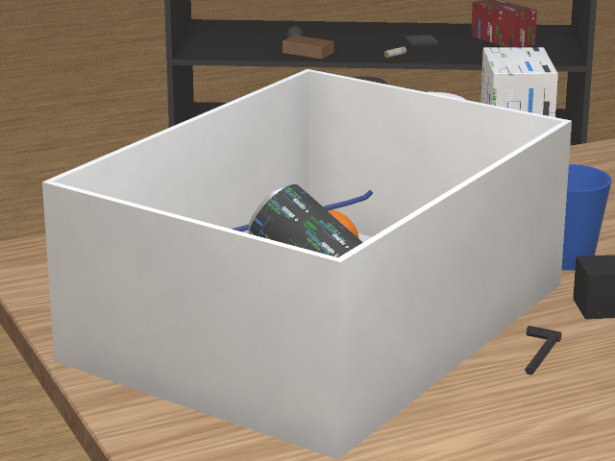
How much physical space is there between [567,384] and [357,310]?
0.24m

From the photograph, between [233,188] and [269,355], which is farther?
[233,188]

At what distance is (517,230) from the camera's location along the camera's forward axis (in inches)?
56.41

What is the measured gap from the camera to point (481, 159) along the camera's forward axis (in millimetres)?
1546

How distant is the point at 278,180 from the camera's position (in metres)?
1.63

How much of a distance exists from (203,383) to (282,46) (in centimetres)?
208.4

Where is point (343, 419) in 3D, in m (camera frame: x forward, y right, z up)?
(1.234, 0.028, -0.148)

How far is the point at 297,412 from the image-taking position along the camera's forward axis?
125.0cm

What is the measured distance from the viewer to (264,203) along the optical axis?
1.42 meters

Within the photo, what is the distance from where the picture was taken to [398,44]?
10.937 ft

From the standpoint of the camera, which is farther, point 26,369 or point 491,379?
point 26,369

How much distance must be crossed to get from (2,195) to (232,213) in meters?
2.14

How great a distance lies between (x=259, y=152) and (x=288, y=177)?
6.6cm

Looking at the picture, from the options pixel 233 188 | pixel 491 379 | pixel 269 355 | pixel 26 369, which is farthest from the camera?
pixel 26 369

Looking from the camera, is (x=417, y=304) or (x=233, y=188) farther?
(x=233, y=188)

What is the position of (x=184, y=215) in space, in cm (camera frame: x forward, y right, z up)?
(150.3, -11.7, 1.4)

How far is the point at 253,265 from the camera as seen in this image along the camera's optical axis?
4.024 ft

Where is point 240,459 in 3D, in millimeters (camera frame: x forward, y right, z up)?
(1242, -53, -180)

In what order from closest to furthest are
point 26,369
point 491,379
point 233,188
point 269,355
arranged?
point 269,355 < point 491,379 < point 233,188 < point 26,369

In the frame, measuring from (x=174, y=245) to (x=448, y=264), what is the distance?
0.23 meters

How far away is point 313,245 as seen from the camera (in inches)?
55.12

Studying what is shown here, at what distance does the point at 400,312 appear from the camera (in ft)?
4.18

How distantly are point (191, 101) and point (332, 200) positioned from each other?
1.93 m
